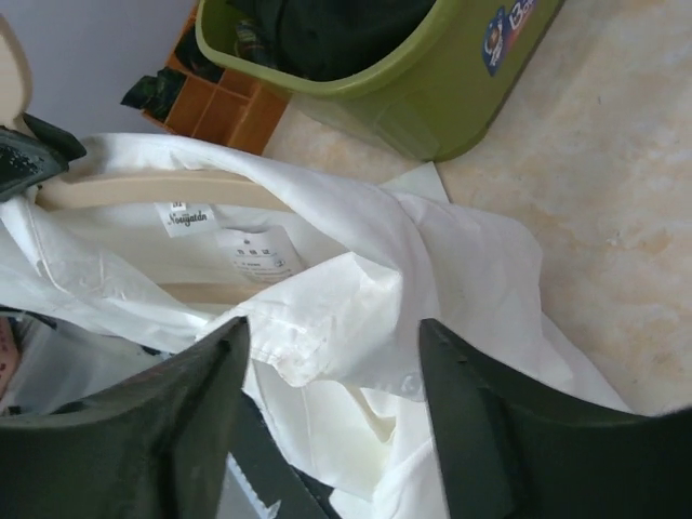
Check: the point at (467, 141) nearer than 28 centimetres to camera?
No.

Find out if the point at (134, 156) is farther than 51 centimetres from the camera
No.

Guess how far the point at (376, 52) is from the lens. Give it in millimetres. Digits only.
278

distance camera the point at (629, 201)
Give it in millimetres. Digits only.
313

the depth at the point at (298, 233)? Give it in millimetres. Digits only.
234

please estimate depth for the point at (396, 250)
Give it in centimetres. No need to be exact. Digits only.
16

